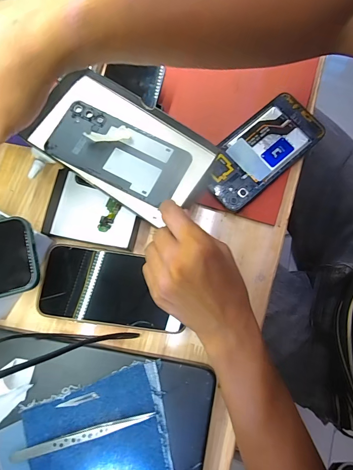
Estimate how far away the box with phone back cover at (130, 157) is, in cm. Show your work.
Edge pixels: (48, 97), (198, 195)
Physical size across the line of sight ≈ 20.0 cm
Apparent size = √((198 − 48)² + (195 − 97)²) = 179 px
Focal length ≈ 290 px
Depth = focal length × physical size ÷ apparent size = 290 × 20.0 ÷ 179 = 32.4 cm
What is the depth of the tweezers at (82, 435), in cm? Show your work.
Edge pixels: (11, 458), (154, 413)
Physical size across the line of sight ≈ 14.2 cm
Apparent size = √((154 − 11)² + (458 − 413)²) = 150 px
Depth = focal length × physical size ÷ apparent size = 290 × 14.2 ÷ 150 = 27.5 cm
